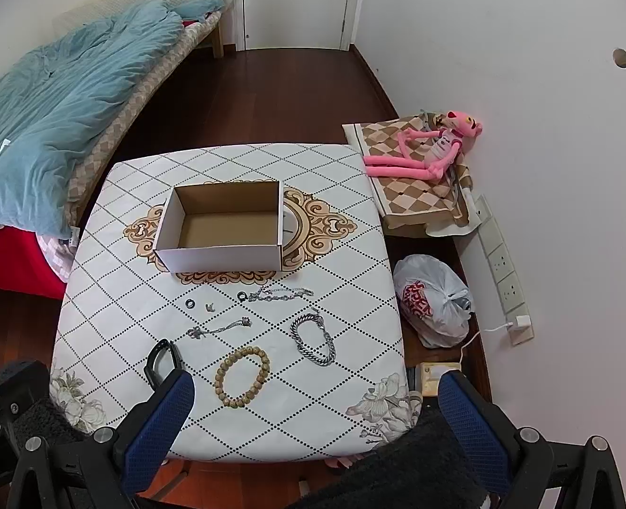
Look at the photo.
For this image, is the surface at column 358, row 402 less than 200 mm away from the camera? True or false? False.
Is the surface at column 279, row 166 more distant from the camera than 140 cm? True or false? False.
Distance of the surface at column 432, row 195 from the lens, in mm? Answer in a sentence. The surface at column 432, row 195 lies at roughly 859 mm from the camera.
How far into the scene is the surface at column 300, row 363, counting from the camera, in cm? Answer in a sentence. In camera coordinates, the surface at column 300, row 363 has a depth of 36.7 cm.
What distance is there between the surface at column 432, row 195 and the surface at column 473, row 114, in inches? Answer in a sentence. The distance separating the surface at column 432, row 195 and the surface at column 473, row 114 is roughly 12.4 in.
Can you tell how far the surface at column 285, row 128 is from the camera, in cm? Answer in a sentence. Seen from the camera, the surface at column 285, row 128 lies at a depth of 135.9 cm.
